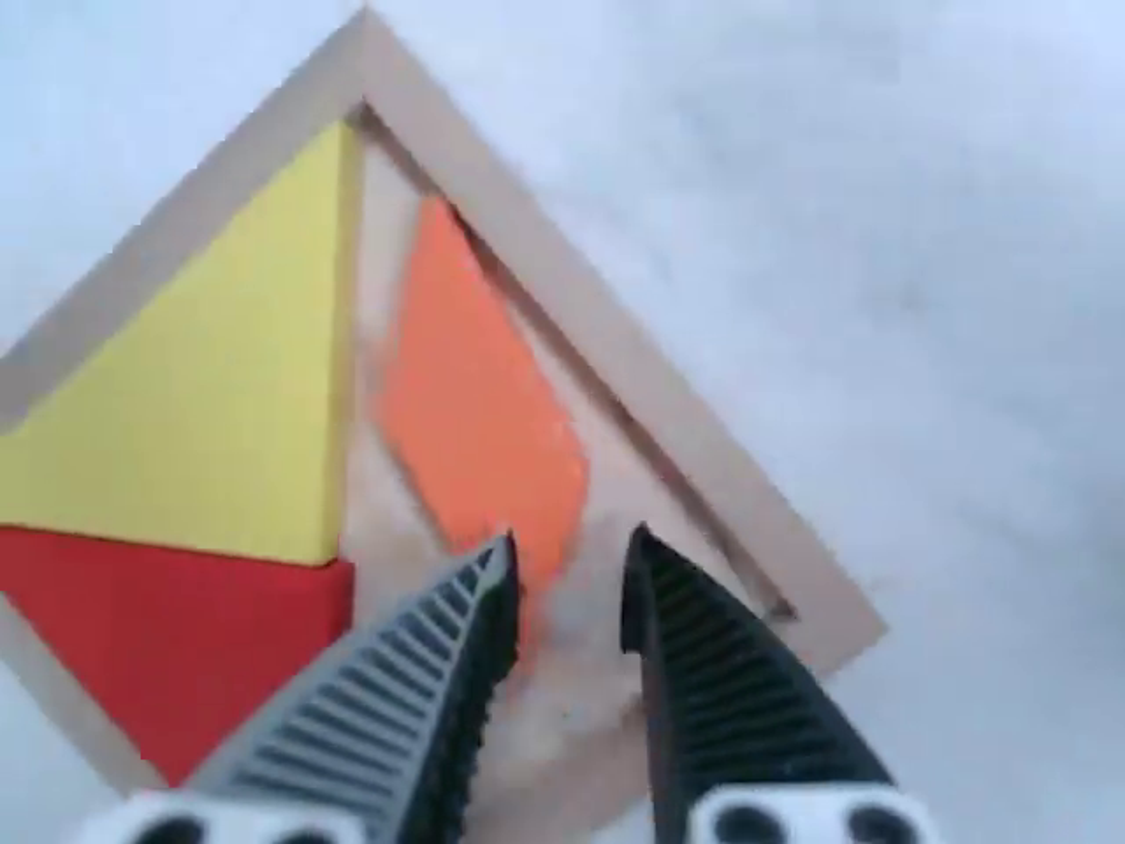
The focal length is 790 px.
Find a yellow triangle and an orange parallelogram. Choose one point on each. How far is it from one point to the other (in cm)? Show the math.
Yellow triangle: at (213, 405), depth ≈ 12.9 cm
Orange parallelogram: at (477, 414), depth ≈ 12.4 cm
Offset in the image plane ≈ 4.3 cm
Depth offset = 12.9 − 12.4 = 0.5 cm
Total distance = √(offset in the image plane² + depth offset²) = √(4.3² + 0.5²) = 4.3 cm
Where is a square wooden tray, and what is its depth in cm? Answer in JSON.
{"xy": [598, 324], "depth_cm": 12.4}
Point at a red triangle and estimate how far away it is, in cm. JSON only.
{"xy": [160, 642], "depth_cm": 13.3}
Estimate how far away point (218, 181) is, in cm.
12.8
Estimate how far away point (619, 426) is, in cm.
12.6
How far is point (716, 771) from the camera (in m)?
0.08
